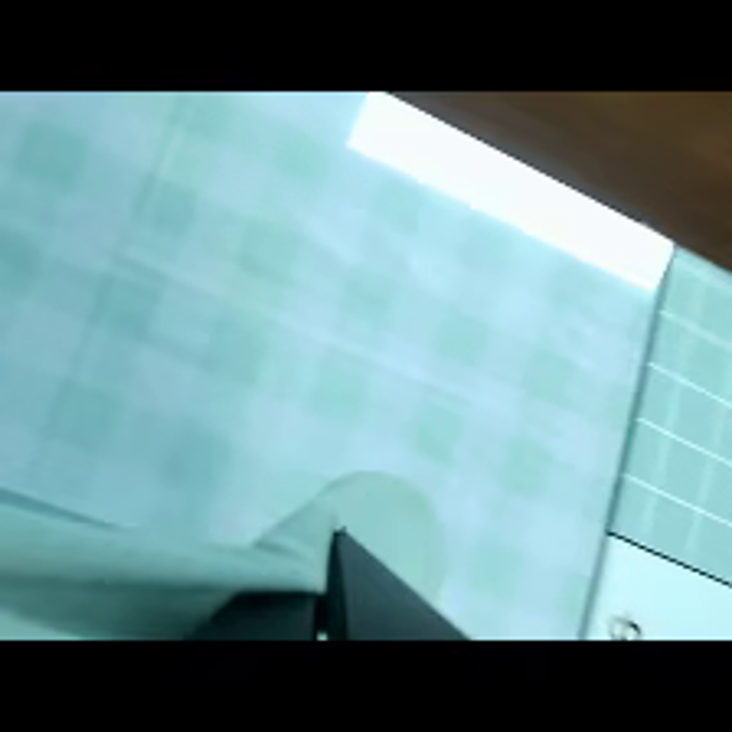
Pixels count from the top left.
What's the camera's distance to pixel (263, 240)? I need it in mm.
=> 556
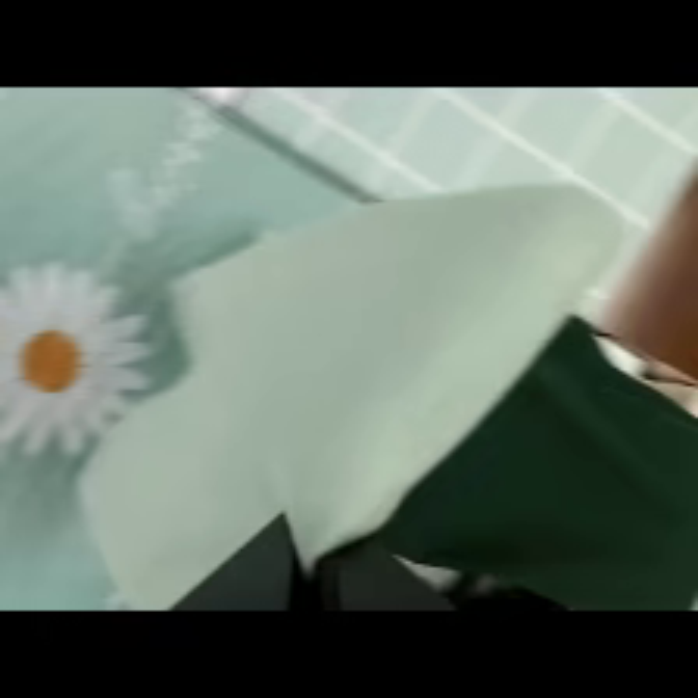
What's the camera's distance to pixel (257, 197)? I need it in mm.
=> 464
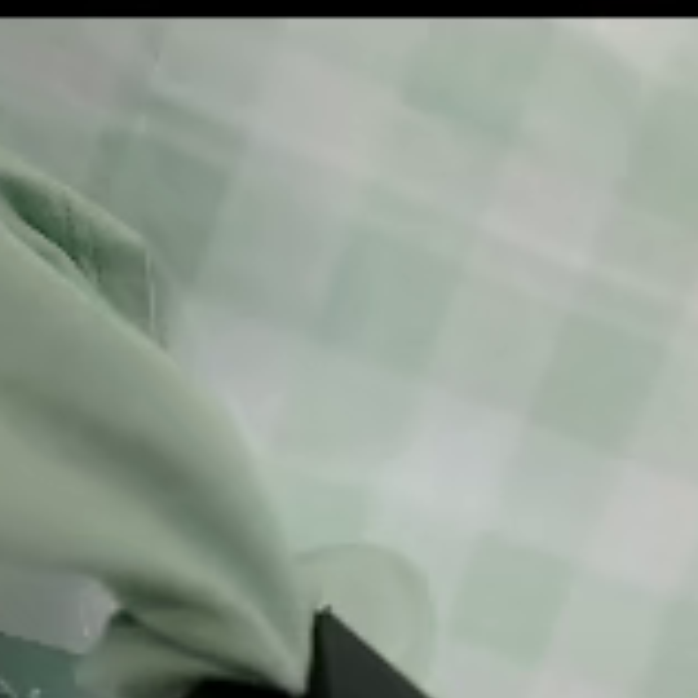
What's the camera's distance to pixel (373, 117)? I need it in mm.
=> 320
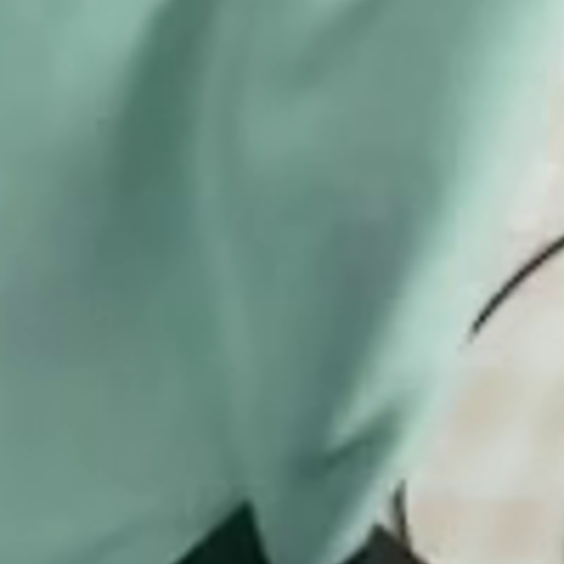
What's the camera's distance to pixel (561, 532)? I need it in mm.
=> 756
